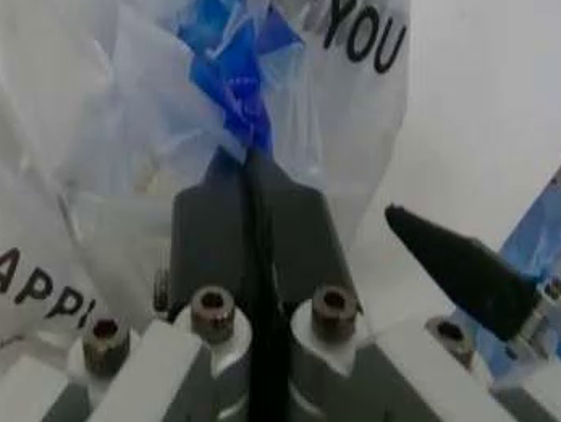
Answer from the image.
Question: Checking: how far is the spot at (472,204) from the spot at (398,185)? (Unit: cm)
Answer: approx. 13.0 centimetres

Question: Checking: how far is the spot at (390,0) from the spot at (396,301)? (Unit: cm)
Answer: approx. 37.3 centimetres

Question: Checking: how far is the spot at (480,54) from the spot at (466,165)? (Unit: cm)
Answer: approx. 11.0 centimetres

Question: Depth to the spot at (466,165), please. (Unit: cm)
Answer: approx. 58.9 centimetres

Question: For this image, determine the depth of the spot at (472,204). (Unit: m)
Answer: approx. 0.637 metres

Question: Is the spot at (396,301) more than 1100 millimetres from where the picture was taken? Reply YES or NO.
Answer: NO

